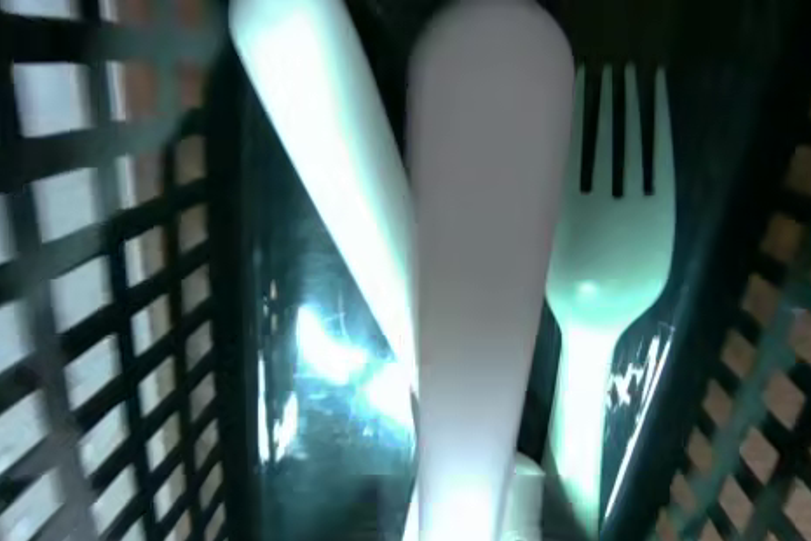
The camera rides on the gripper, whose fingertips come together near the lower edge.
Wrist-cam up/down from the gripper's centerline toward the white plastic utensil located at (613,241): up
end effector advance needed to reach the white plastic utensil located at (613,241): 4.2cm
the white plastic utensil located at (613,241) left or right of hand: right
